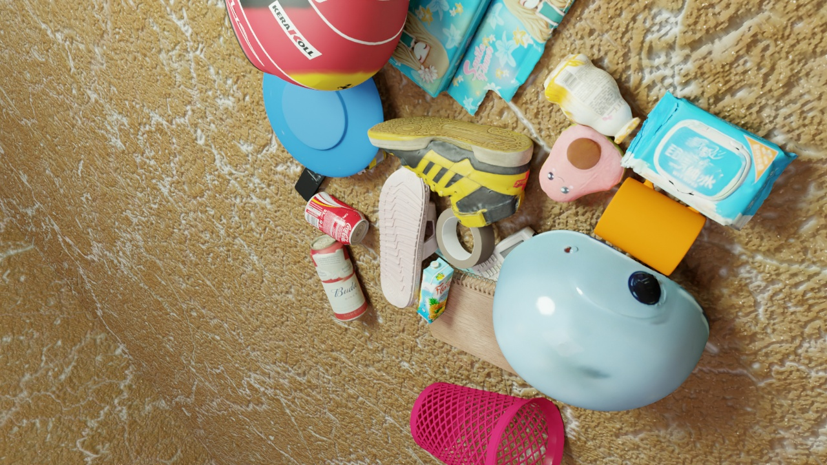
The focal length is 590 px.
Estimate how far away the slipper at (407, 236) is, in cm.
95.0
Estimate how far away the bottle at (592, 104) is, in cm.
65.7
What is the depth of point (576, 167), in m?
0.69
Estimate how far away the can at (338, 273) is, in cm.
113.2
